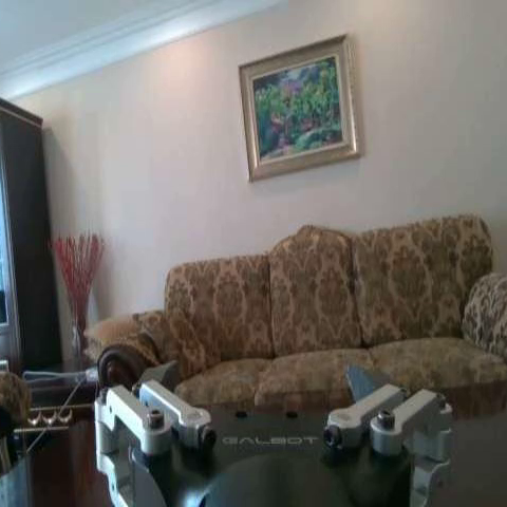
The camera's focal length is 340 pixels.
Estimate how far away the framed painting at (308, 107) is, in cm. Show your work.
Actual size ~ 77.4 cm
Edges: (243, 113), (352, 103)
Size in the image = sqrt((352 - 243)**2 + (113 - 103)**2) = 109 px
Distance = focal length * actual size / size in the image = 340 * 77.4 / 109 = 241.4 cm
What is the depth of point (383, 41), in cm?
232.6
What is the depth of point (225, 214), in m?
2.595
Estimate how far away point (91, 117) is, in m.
2.883
